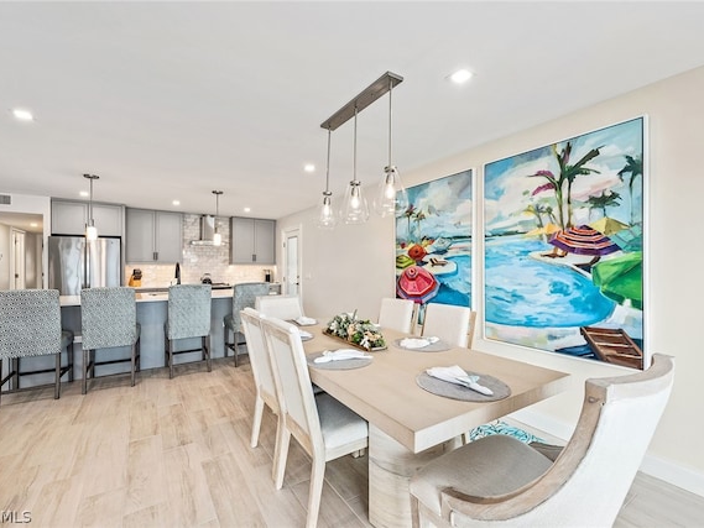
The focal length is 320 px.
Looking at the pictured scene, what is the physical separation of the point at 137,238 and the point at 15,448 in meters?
4.39

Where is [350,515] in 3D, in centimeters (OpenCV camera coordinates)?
(-1, 130, 166)

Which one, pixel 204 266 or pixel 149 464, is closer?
pixel 149 464

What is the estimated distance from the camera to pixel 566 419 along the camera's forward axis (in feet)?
8.03

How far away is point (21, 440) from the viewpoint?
2.22 metres

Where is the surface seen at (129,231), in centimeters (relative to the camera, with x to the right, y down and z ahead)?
(-408, -59, 571)

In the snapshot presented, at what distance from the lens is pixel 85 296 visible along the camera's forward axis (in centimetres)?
302

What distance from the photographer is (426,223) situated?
349cm

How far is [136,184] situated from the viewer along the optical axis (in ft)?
13.7

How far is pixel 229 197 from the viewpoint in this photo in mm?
5042

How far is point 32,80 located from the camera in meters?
1.82

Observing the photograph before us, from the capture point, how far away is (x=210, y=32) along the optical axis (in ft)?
4.89

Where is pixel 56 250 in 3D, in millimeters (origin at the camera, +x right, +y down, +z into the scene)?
(-4553, -210, 4755)

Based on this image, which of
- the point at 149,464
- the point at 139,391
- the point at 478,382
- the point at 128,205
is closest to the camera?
the point at 478,382

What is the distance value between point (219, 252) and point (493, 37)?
252 inches

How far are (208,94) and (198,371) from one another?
3.09 meters

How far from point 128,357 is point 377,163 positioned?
3.62 meters

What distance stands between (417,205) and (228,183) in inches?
97.9

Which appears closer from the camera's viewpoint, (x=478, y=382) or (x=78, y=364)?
(x=478, y=382)

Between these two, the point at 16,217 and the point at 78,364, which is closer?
the point at 78,364

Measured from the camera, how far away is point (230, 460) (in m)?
2.08

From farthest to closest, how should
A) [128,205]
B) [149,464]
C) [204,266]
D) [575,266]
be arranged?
[204,266], [128,205], [575,266], [149,464]

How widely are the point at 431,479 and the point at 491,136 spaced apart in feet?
8.67
